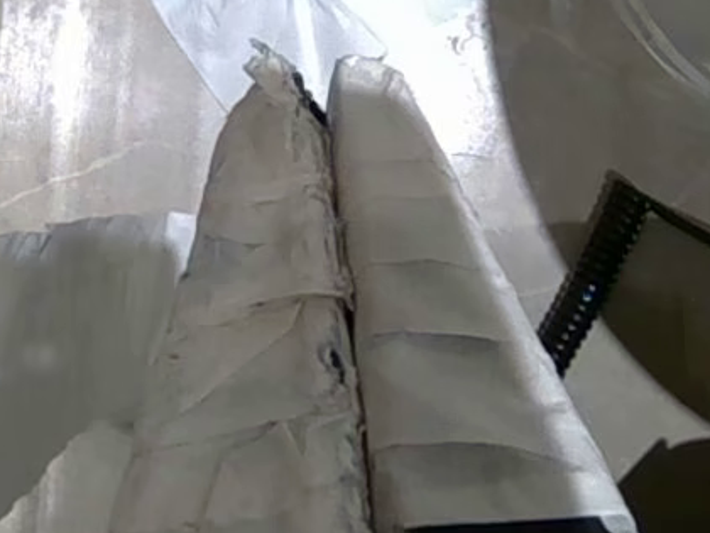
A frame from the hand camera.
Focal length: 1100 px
**Tell me how far into the scene the point at (562, 39) sits, measured from the camera.
[A] 0.624 m
[B] 0.243 m
[C] 0.390 m
[D] 0.152 m**
A

**Does the point at (151, 109) fall at a range of less than 0.3 m from the camera?
[A] Yes
[B] No**
B

**Depth estimate for the point at (105, 197), please.
[A] 0.298 m
[B] 0.602 m**
B

**What is the depth value of the point at (685, 449)?
[A] 0.238 m
[B] 0.386 m
[C] 0.627 m**
C

**What's the depth of the point at (638, 302) in this frame?
[A] 0.631 m
[B] 0.228 m
[C] 0.380 m**
A

